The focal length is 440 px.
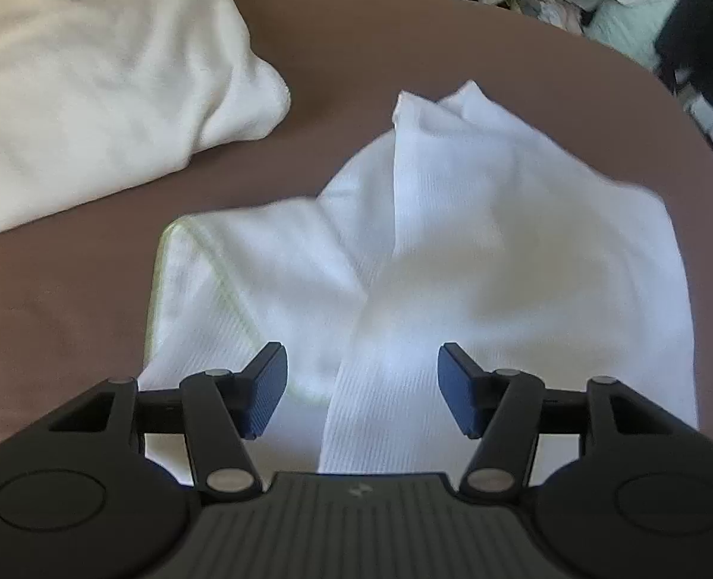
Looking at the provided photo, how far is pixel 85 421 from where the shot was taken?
7.9cm

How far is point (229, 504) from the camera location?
0.188ft

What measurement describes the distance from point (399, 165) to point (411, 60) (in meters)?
0.176

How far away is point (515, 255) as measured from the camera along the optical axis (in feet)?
0.913

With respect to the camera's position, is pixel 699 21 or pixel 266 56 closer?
pixel 266 56

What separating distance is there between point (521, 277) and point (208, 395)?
0.228 meters

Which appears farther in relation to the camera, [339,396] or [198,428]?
[339,396]

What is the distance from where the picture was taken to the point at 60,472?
0.055 m

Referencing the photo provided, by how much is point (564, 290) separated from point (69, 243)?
12.19 inches

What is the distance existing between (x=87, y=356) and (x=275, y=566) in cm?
17.9

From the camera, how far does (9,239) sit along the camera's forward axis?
0.624 feet

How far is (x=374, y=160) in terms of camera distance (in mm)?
280

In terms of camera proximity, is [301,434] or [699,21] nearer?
[301,434]

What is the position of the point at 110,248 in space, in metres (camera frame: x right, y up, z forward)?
(-0.132, 0.021, 0.211)

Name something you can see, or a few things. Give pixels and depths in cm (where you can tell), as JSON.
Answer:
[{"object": "brown bedspread", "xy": [26, 333], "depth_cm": 17.4}, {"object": "white garment", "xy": [502, 286]}]

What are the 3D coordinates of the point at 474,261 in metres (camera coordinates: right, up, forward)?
(0.071, 0.016, 0.261)

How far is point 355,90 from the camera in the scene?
1.087 feet

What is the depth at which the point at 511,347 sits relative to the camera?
24.6cm
